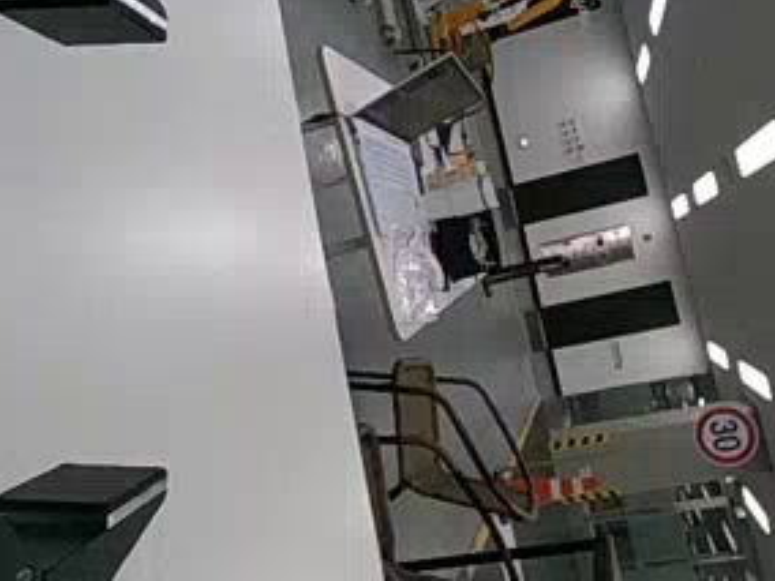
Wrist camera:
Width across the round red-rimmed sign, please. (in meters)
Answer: 0.43
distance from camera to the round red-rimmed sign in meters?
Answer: 4.36
